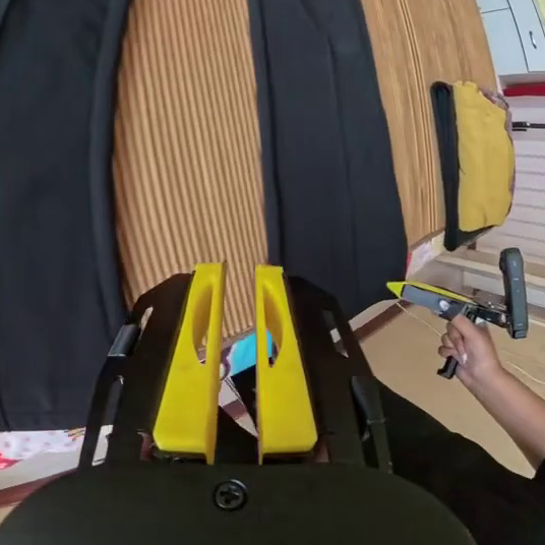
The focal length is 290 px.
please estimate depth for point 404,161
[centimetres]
41.0cm.
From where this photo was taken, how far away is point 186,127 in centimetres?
22.0cm.
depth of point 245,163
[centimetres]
26.1cm.
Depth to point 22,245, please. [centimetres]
15.3cm.
